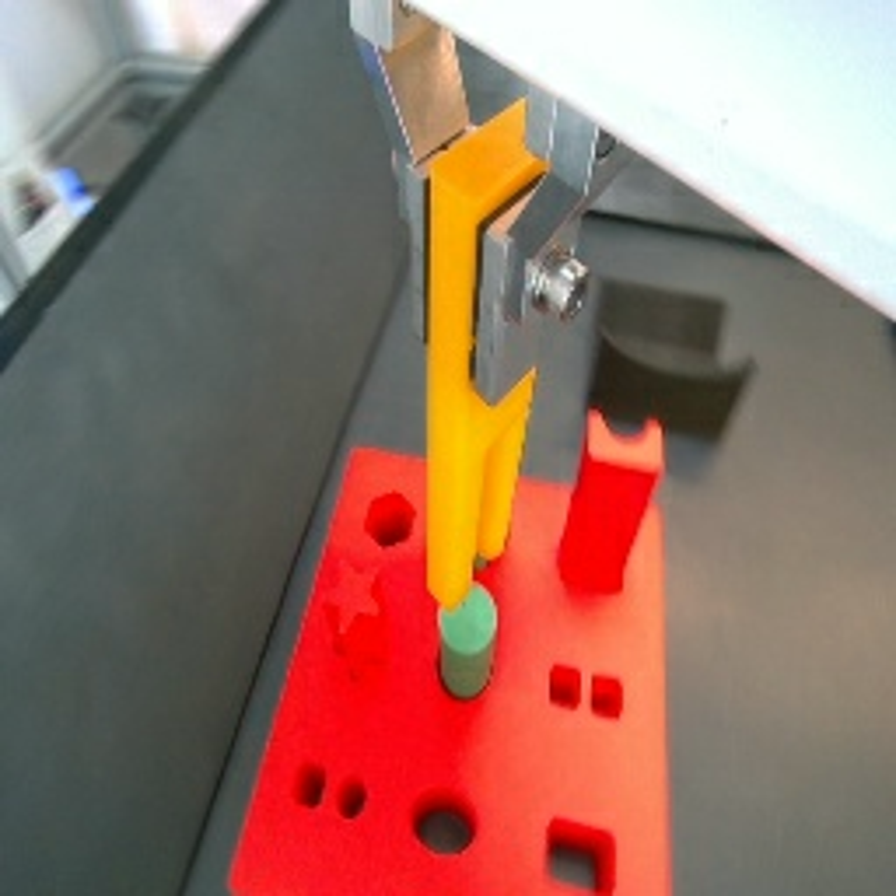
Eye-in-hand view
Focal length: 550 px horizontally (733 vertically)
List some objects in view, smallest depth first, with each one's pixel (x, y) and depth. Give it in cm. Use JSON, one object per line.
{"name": "green cylinder peg", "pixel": [467, 631], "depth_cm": 30.0}
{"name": "red peg board", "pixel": [372, 778], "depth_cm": 31.5}
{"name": "black plastic part", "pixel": [656, 348], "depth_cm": 52.6}

